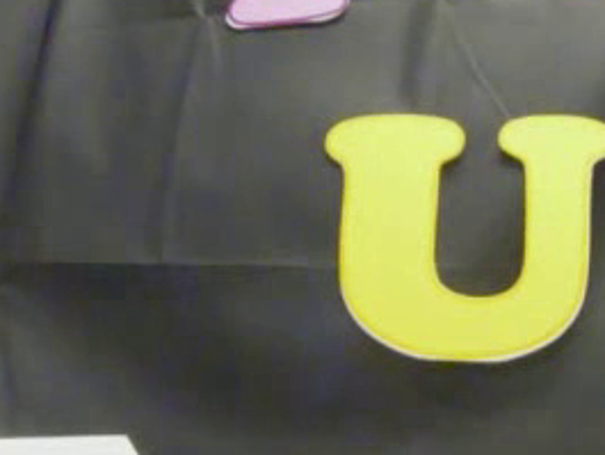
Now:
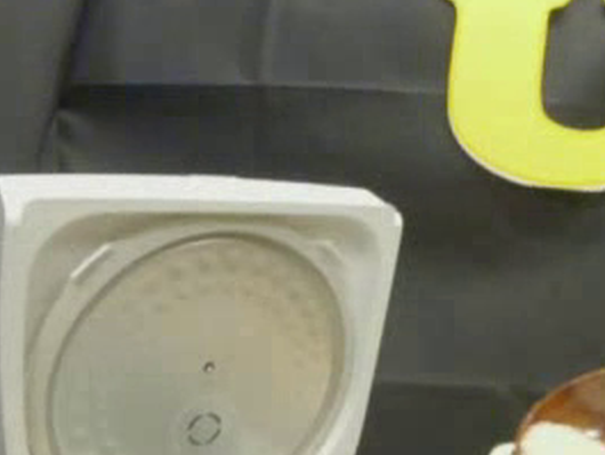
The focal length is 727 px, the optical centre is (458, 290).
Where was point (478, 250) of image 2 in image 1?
[389, 422]
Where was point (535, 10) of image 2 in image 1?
[425, 165]
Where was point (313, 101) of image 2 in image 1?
[216, 272]
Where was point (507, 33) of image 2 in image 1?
[397, 194]
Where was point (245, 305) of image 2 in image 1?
out of view
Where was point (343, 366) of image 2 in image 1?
out of view
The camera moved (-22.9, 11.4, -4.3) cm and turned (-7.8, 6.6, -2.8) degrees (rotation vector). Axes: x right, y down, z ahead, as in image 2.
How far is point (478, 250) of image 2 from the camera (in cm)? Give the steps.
Same point in image 1: (389, 422)
Lens distortion: too large to triangulate
Depth by eye: about 93.2 cm
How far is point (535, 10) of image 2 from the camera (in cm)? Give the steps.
Same point in image 1: (425, 165)
Lens distortion: too large to triangulate
Depth by eye: about 90.1 cm
